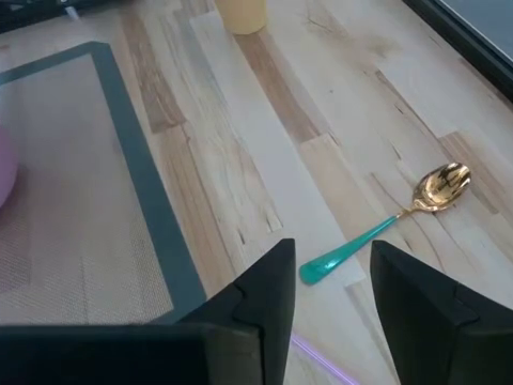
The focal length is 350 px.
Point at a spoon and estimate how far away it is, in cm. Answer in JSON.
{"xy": [441, 186], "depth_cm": 29.8}
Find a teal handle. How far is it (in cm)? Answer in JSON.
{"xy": [320, 266], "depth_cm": 27.6}
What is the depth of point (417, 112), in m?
0.352
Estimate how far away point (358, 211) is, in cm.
30.1
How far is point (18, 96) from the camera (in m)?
0.410
